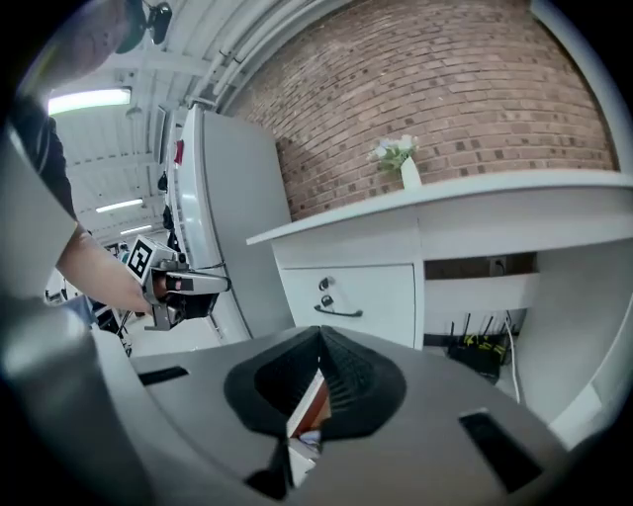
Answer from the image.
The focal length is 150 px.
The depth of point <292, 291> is thirty-eight centimetres.
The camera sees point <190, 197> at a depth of fifty-nine centimetres.
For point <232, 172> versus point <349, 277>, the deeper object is point <232, 172>.
